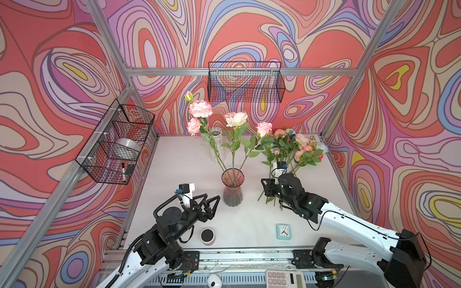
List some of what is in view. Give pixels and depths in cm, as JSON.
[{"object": "pink grey glass vase", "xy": [232, 179], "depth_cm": 80.8}, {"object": "pink carnation spray stem", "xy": [198, 110], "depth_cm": 57.9}, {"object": "mint green small clock", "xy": [283, 231], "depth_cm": 80.6}]
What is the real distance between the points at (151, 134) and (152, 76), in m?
0.411
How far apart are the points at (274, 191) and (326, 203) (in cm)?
19.4
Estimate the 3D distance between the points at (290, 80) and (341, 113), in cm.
40.2
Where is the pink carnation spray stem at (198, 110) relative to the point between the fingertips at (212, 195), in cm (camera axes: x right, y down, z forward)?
-3.4, -31.0, -11.6
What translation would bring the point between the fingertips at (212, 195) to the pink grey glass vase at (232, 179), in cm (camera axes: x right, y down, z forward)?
7.9, -4.9, 11.3
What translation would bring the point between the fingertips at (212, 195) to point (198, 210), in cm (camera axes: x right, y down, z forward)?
-3.6, 2.4, -10.3
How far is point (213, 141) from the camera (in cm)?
70.8
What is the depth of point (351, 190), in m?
1.006
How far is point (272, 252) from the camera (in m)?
0.780
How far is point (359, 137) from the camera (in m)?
0.929
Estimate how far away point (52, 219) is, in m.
0.512
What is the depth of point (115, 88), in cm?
85.7
